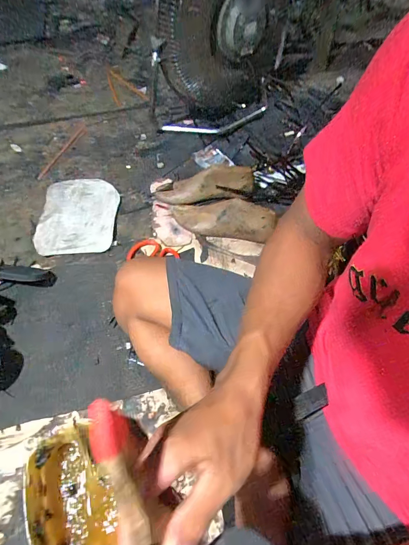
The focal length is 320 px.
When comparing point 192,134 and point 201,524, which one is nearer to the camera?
point 201,524

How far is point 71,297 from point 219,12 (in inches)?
28.67

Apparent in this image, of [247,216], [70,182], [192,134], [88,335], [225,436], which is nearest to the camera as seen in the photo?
[225,436]

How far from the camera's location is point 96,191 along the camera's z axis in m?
0.810

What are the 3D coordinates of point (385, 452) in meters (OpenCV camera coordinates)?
(0.184, 0.183, 0.324)

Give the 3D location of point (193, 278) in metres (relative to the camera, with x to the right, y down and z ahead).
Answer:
(-0.017, 0.010, 0.496)

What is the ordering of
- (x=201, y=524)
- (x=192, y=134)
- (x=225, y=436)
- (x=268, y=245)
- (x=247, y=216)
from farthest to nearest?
1. (x=192, y=134)
2. (x=247, y=216)
3. (x=268, y=245)
4. (x=225, y=436)
5. (x=201, y=524)

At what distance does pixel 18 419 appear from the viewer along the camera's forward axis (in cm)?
53.6

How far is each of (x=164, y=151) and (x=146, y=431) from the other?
74.0cm

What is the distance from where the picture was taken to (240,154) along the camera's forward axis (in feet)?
3.125

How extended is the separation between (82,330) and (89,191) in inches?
14.64

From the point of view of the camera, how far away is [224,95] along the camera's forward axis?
3.403 ft

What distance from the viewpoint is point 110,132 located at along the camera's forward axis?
984 mm

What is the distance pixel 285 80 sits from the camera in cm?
100.4

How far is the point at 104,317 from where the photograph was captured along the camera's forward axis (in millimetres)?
636

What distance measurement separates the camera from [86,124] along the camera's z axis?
938 mm

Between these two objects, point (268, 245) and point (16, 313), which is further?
point (16, 313)

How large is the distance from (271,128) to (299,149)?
159mm

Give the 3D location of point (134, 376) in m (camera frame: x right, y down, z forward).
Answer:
(-0.125, 0.186, 0.569)

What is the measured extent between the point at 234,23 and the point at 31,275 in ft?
2.648

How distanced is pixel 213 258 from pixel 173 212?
6.27 inches

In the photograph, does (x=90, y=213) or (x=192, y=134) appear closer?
(x=90, y=213)

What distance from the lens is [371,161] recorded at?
0.310 m
